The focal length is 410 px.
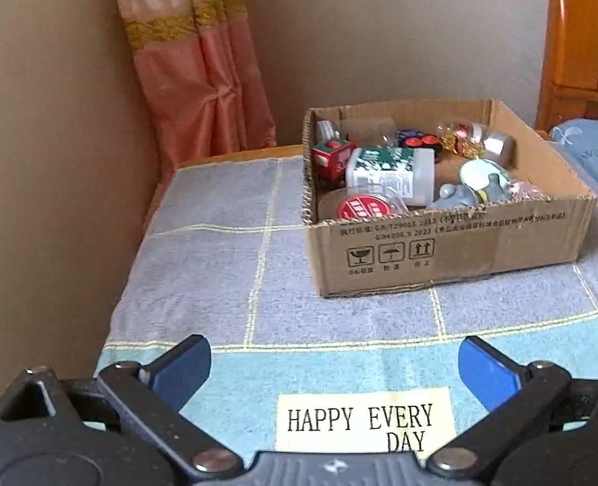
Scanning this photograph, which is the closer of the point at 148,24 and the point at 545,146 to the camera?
the point at 545,146

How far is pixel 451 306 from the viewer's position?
1.051 feet

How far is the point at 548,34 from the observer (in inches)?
29.02

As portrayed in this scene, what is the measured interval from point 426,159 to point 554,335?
0.20 metres

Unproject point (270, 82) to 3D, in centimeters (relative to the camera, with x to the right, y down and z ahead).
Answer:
(-8.0, -42.3, 101.9)

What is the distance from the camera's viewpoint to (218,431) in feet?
0.87

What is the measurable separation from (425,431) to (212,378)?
16.3 centimetres

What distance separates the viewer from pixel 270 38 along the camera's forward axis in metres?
0.94

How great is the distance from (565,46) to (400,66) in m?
0.42

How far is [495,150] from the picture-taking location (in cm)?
42.0

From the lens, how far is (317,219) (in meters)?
0.34

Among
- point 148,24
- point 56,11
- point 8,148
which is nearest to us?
point 8,148

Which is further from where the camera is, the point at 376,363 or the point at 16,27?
the point at 16,27

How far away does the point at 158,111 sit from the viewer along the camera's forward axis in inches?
30.45

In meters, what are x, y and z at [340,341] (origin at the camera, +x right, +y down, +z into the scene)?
(0.032, 0.077, 0.312)

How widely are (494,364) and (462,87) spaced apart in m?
1.04

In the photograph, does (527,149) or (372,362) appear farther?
(527,149)

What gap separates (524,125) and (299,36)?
0.71 meters

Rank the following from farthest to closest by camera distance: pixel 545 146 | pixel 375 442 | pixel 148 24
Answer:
pixel 148 24 > pixel 545 146 > pixel 375 442

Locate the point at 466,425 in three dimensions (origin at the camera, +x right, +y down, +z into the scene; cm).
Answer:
(11.1, 12.4, 24.0)

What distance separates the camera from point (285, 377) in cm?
29.3

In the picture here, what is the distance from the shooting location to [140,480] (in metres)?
0.05

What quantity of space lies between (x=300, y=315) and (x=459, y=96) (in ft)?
2.96
